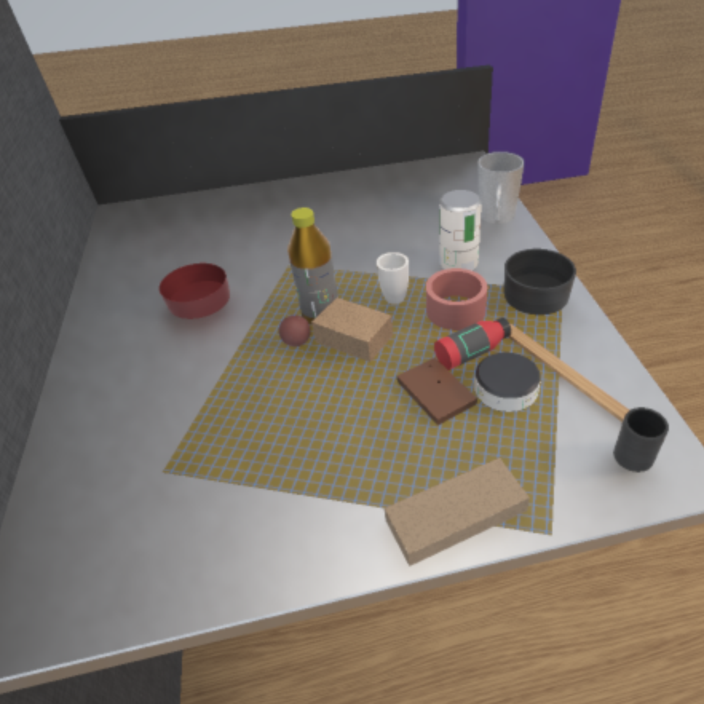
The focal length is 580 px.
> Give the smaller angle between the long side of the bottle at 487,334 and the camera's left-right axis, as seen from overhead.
About 27°
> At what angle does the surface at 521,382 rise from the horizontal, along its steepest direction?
About 1°
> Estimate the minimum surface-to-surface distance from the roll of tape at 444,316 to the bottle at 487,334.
About 2.5 cm
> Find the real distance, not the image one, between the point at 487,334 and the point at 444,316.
About 8.6 cm
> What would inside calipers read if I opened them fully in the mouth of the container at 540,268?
About 10.2 cm
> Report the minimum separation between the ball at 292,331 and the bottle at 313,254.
About 2.1 cm
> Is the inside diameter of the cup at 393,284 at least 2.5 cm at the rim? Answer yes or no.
Yes
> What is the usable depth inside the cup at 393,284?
About 6.5 cm
